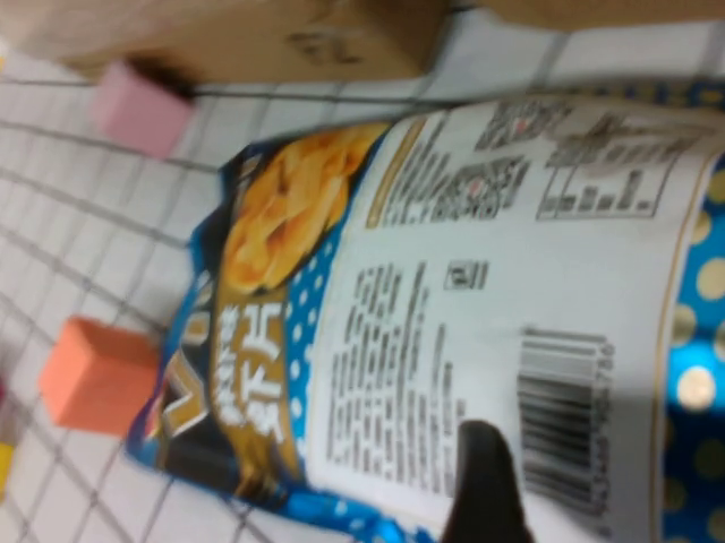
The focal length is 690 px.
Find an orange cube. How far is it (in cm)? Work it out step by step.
Pixel: (96, 379)
Opposite edges: (82, 429), (112, 327)
Size in pixels = sqrt((112 - 82)^2 + (429 - 327)^2) = 106 px
Actual size: about 4.5 cm
Depth = focal length * actual size / size in pixels = 690 * 4.5 / 106 = 29.3 cm
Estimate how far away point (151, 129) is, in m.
0.36
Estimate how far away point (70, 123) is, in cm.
47.0
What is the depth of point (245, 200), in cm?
24.7
